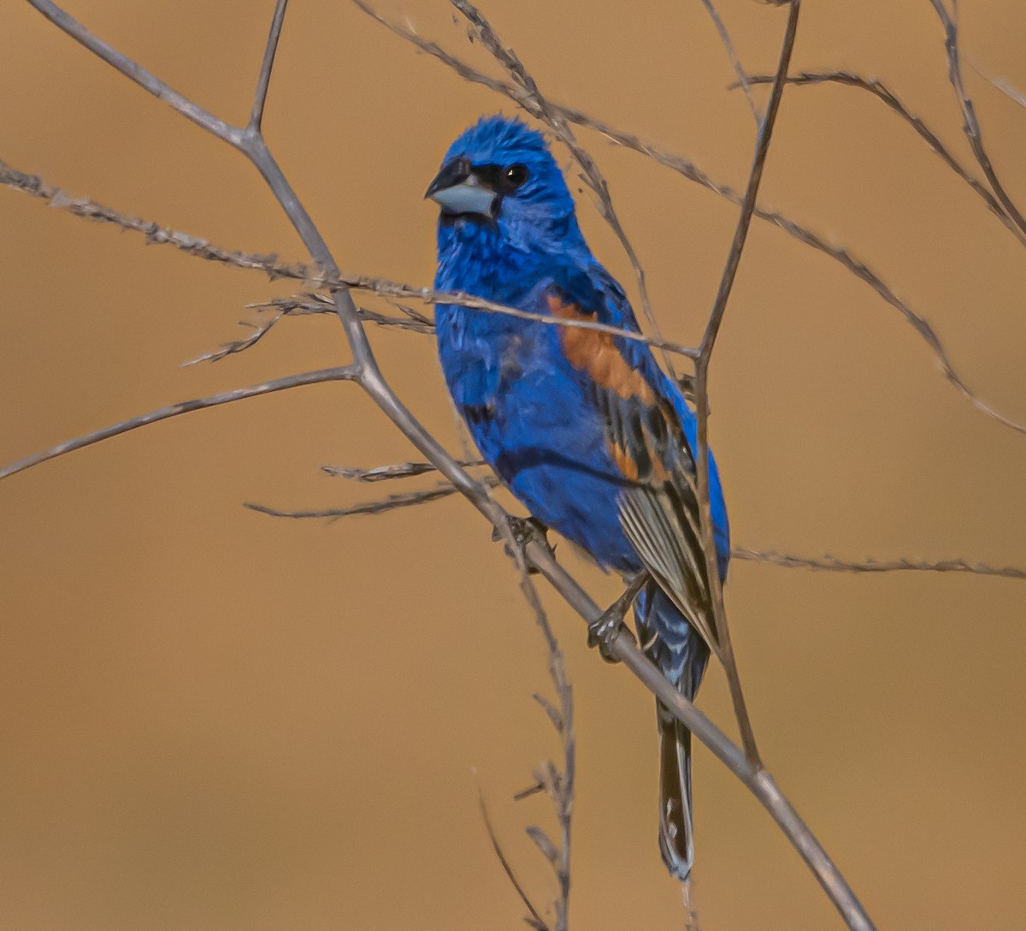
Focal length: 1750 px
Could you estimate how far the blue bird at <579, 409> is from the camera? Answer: 32.1 centimetres.
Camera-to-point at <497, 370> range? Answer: 32.3 centimetres, roughly.
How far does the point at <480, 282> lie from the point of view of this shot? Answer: 33.0 centimetres or so.
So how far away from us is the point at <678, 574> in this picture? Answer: Close to 30.1 centimetres.
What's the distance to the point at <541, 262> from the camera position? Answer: Around 33.4 centimetres.
